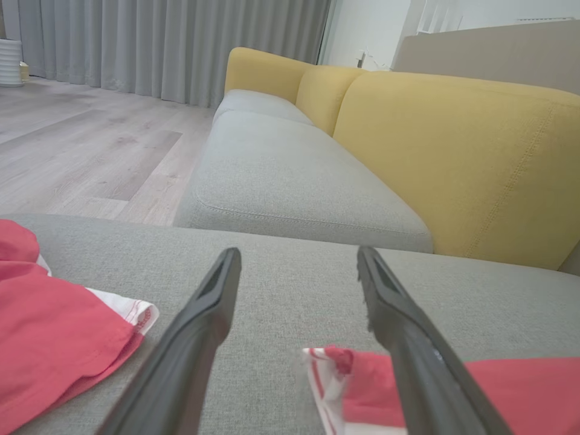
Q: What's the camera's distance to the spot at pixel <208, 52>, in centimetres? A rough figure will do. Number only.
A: 324
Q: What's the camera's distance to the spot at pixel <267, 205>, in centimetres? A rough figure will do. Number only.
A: 58
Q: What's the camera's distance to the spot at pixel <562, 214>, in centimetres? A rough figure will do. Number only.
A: 59
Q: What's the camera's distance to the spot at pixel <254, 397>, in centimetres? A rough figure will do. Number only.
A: 19
